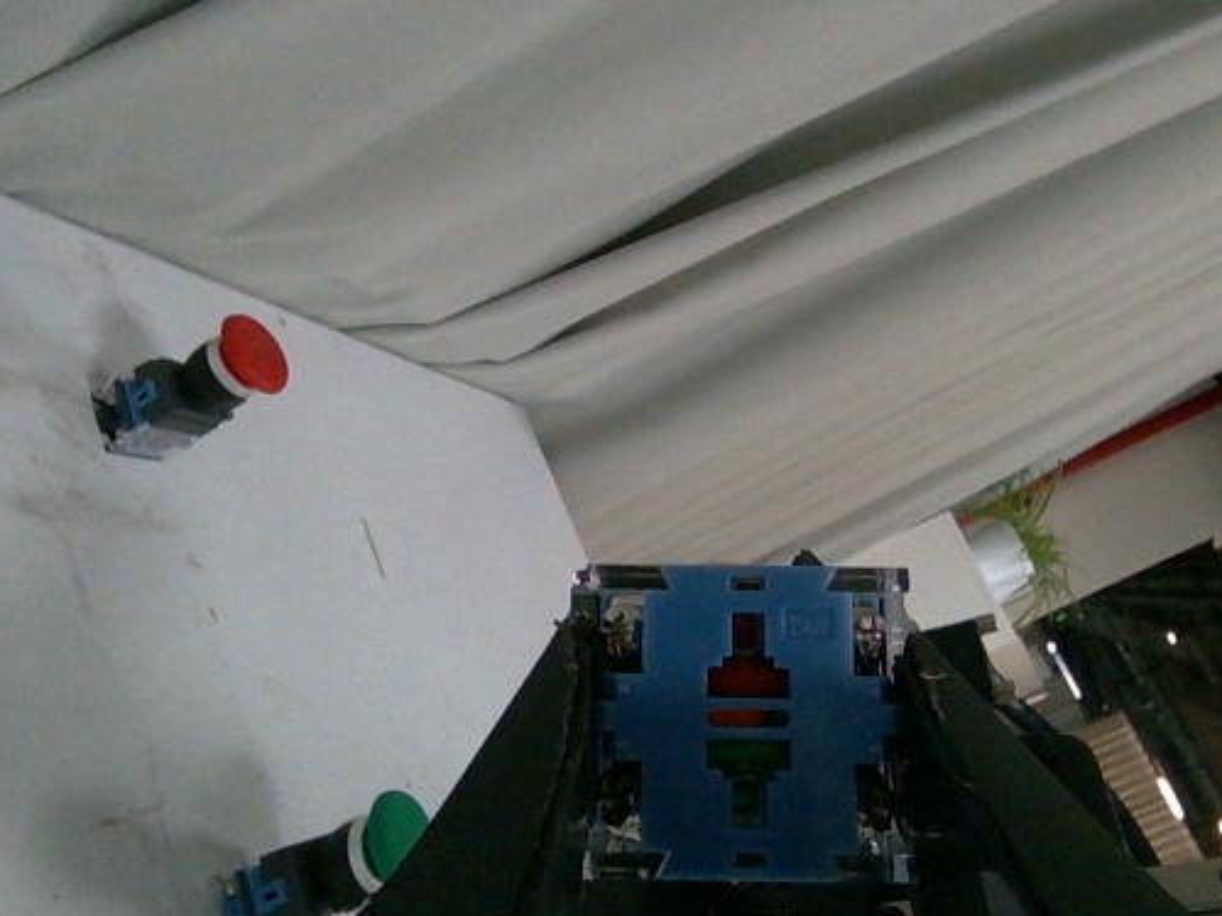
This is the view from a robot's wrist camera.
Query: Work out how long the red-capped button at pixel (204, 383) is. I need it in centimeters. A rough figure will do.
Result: 9 centimetres
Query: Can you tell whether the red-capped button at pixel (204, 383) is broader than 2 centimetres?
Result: yep
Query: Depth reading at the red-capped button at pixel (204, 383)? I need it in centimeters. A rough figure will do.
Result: 42 centimetres
